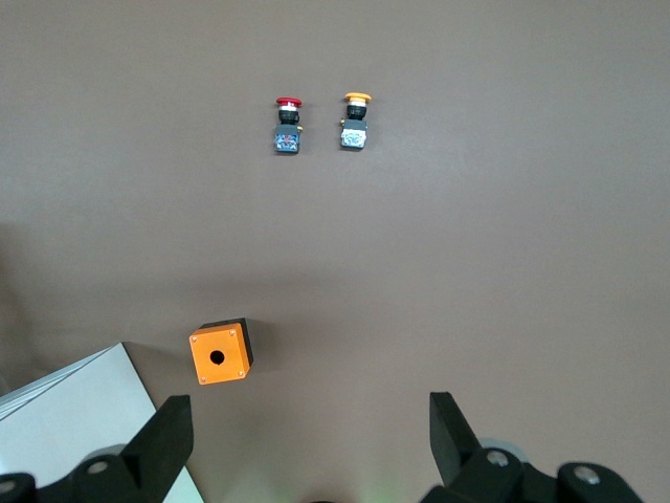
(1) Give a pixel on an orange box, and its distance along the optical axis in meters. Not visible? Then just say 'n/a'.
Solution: (221, 354), 0.61 m
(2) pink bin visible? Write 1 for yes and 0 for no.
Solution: 0
